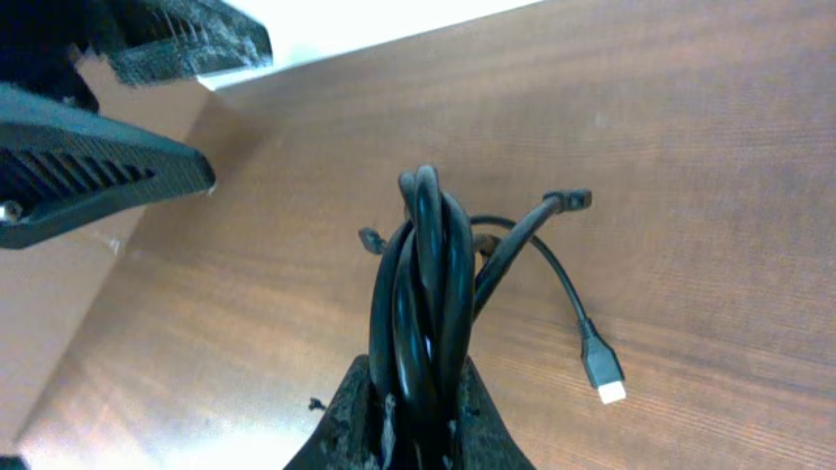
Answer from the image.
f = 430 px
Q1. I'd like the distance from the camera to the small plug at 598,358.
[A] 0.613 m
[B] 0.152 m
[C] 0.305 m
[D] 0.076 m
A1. C

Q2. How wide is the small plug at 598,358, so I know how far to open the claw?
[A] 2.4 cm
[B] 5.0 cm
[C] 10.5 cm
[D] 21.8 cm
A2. A

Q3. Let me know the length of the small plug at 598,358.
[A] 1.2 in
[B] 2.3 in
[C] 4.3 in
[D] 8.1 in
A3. B

